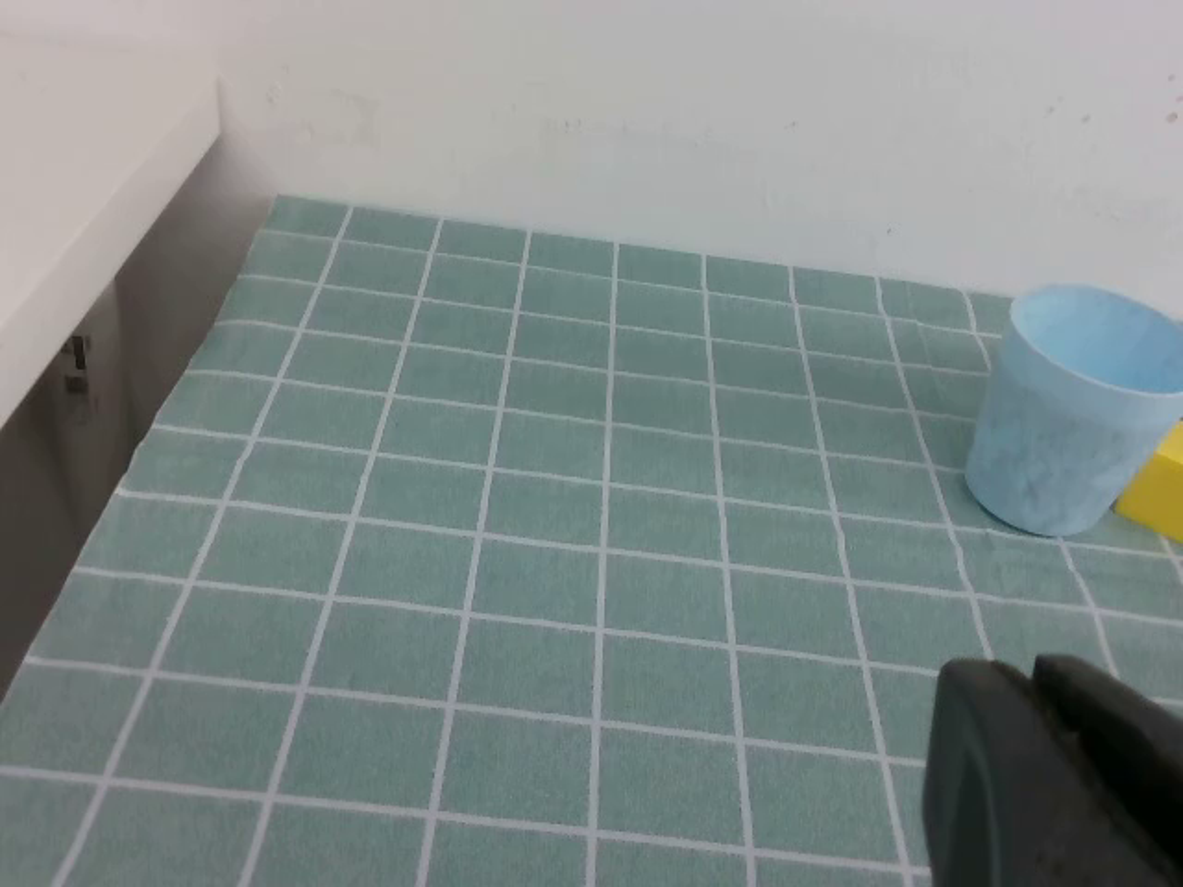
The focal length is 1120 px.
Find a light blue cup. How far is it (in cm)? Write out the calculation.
Pixel: (1082, 401)
Opposite edges: (1044, 534), (1117, 293)
Size in pixels = √((1117 - 1044)² + (534 - 293)²) = 252 px
Actual size ≈ 11.1 cm
Distance = focal length · actual size / size in pixels = 1120 · 11.1 / 252 = 49.3 cm
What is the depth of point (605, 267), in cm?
63.2
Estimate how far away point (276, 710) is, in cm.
37.0
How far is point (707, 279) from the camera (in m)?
0.637
